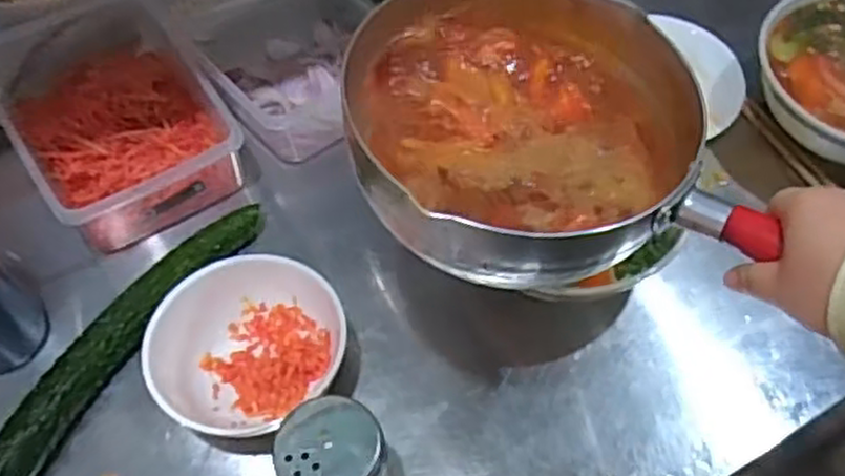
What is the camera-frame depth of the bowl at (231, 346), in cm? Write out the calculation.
Edges: (141, 345), (347, 345)
Real size across the line of sight ≈ 15.3 cm
Size in the image = 347 − 141 = 206 px
Focal length ≈ 800 px
Depth = focal length × real size / size in the image = 800 × 15.3 / 206 = 59.4 cm
